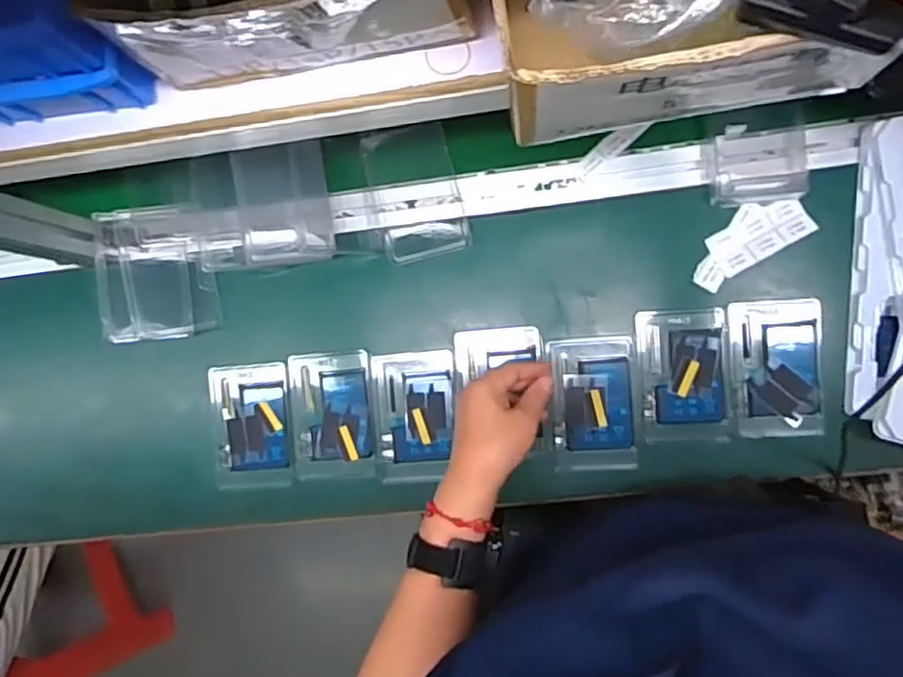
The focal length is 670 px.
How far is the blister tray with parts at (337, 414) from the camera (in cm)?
69.0
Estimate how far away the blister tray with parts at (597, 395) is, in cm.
66.6
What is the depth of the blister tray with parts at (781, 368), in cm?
64.7
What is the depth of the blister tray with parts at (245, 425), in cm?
70.5
